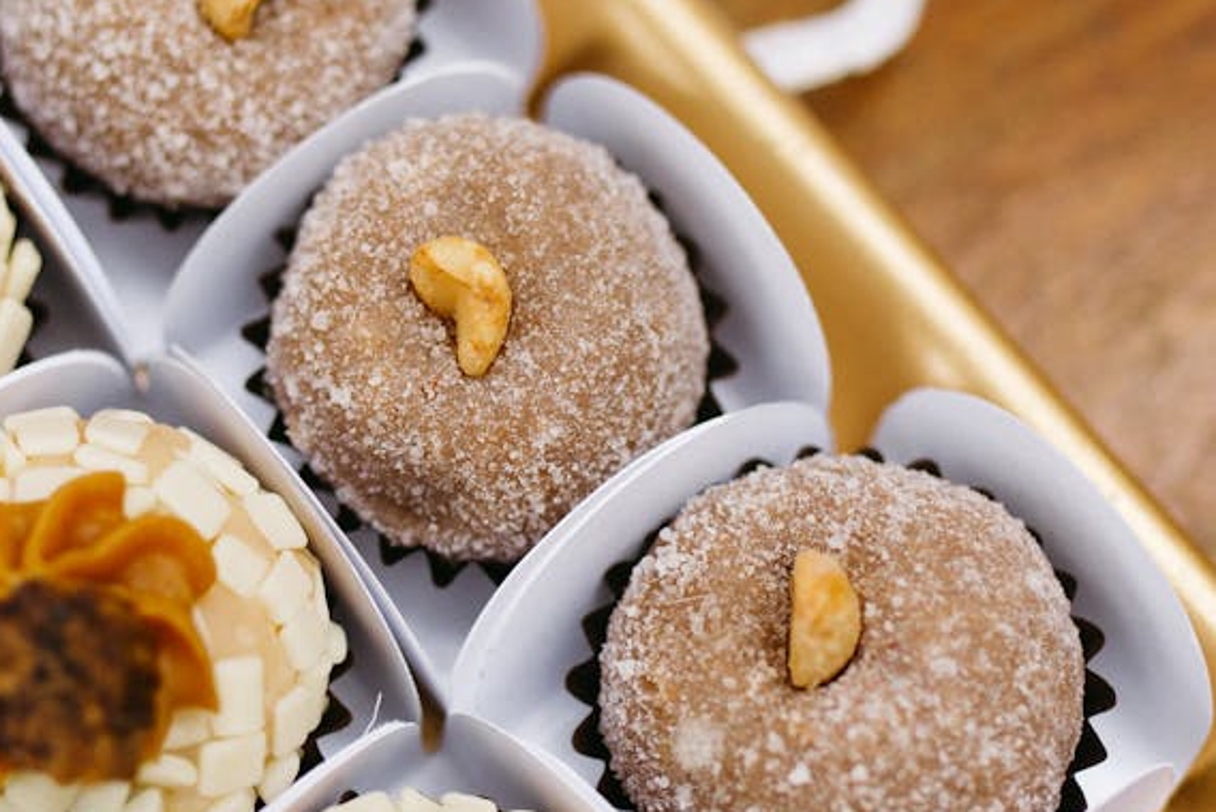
| viewer distance to the sugar-coated truffle near column 857, row 731 | 22.1 cm |
| point column 964, row 768 camera distance | 22.2 cm |
| point column 902, row 403 distance to camera | 24.1 cm |
| point column 1045, row 277 distance from viewpoint | 28.6 cm |
| depth of point column 913, row 622 | 22.5 cm |
| 3D dist the sugar-coated truffle near column 857, row 731 to point column 964, row 768 | 0.8 cm |
